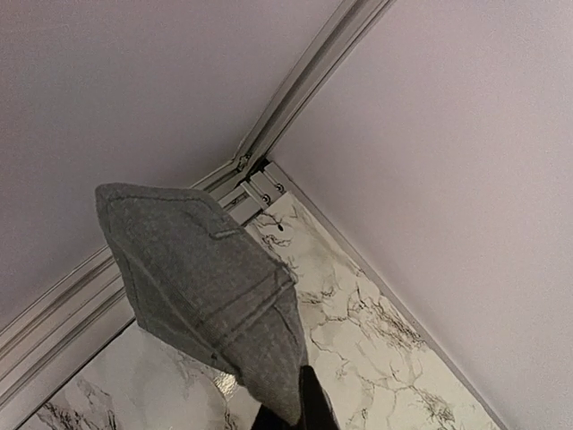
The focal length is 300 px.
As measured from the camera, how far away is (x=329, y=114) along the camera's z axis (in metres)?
0.333

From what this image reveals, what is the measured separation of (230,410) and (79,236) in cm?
19.9

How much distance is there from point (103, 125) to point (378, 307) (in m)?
0.361

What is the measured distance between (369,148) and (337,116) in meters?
0.050

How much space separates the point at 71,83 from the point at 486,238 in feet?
1.261

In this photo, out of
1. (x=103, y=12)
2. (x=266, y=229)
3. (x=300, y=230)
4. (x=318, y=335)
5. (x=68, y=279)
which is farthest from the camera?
(x=300, y=230)

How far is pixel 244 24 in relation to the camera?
16.3cm

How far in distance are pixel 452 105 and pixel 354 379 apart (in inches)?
12.25

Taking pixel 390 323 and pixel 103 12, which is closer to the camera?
pixel 103 12

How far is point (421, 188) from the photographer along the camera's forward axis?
318 mm

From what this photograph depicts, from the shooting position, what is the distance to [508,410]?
0.409 meters

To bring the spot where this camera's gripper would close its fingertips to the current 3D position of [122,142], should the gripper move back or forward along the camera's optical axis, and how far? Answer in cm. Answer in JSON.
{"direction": "forward", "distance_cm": 7.2}

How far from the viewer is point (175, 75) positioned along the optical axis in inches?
6.13

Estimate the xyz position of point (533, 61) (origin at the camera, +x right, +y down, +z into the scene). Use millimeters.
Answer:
(212, -140, 181)

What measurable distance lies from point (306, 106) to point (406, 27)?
0.151 metres

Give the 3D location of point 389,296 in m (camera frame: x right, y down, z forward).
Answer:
(0.133, 0.104, 0.395)

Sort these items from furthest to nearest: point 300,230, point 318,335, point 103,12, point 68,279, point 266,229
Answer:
point 300,230 → point 266,229 → point 318,335 → point 68,279 → point 103,12

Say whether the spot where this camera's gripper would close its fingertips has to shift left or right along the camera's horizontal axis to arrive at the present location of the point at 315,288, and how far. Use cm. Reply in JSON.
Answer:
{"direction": "right", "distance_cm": 2.6}

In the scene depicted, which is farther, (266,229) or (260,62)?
(266,229)

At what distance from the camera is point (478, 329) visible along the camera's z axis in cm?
36.5

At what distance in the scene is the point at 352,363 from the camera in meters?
0.318

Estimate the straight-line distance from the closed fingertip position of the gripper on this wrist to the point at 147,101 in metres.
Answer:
0.162

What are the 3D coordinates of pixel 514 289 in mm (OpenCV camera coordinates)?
(279, 87, 303)

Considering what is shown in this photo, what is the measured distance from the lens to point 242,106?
0.923ft

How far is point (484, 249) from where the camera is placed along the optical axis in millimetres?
305

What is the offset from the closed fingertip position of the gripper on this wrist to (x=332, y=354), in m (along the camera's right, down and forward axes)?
(0.044, 0.095, 0.219)

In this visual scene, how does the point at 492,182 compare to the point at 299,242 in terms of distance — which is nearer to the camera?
the point at 492,182
